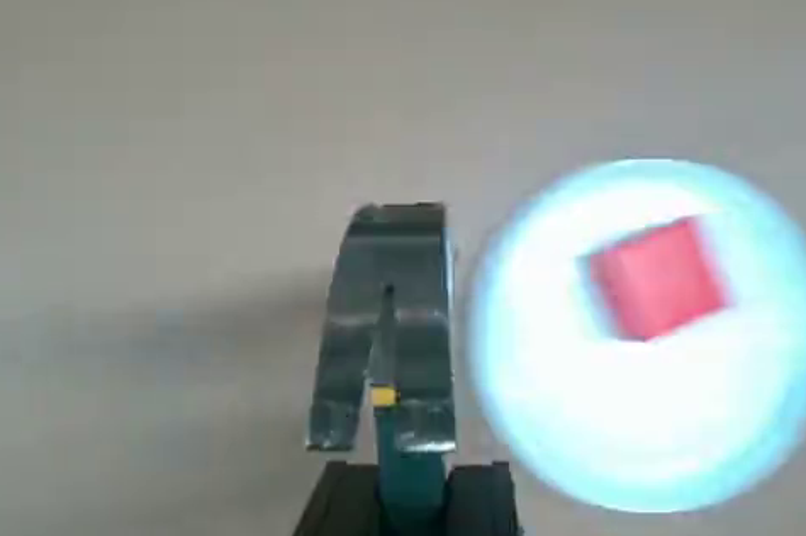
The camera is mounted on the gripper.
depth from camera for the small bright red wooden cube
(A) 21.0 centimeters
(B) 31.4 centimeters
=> B
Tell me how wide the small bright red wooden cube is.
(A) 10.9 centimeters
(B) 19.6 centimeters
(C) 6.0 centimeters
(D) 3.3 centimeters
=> C
